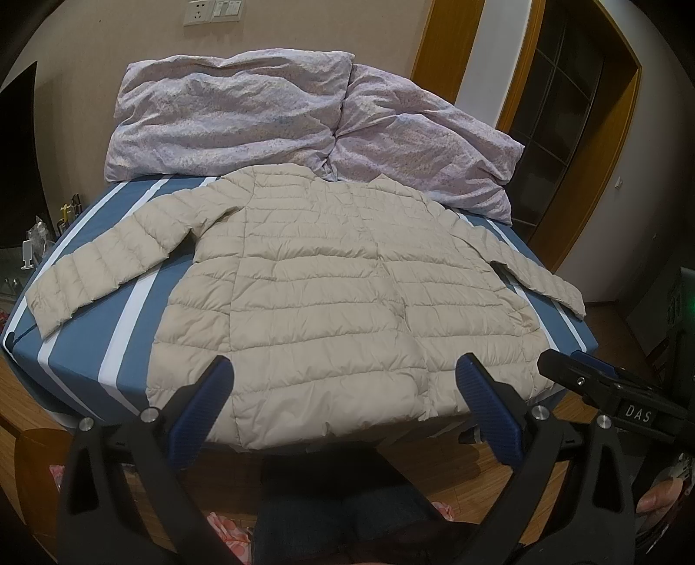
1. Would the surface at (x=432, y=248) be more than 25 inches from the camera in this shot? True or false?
False
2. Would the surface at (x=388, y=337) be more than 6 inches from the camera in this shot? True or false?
True
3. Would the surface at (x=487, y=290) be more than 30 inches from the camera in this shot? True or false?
False
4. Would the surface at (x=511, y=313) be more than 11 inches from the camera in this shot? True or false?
True
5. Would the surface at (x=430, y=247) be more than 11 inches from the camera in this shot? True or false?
True
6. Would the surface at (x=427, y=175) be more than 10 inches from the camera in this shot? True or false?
True
